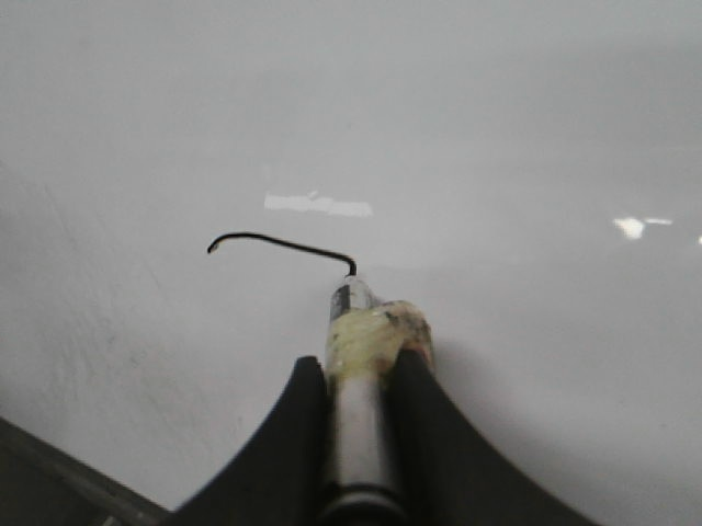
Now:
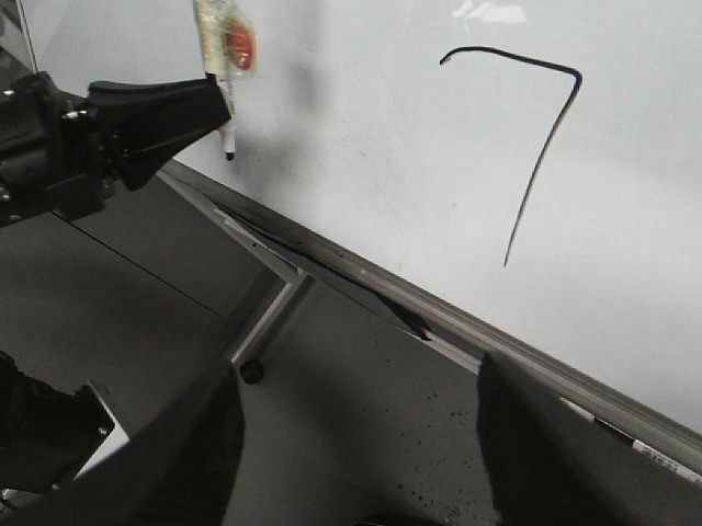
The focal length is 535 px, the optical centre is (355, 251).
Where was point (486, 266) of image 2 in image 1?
hidden
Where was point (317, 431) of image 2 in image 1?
out of view
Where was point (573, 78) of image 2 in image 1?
[346, 265]
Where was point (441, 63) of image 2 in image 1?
[209, 251]
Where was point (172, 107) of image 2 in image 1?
moved
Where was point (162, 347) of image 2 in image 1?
out of view
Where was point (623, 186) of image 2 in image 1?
hidden
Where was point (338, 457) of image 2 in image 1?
out of view
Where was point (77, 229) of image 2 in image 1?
out of view
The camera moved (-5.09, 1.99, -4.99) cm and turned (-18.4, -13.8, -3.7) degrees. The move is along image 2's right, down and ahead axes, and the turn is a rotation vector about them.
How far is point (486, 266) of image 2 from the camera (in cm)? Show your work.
Match in image 1: hidden, so can't triangulate
Depth by eye ≈ 31.5 cm
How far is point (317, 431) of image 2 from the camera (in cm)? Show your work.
Match in image 1: out of view, so can't triangulate
Depth by eye ≈ 132.9 cm
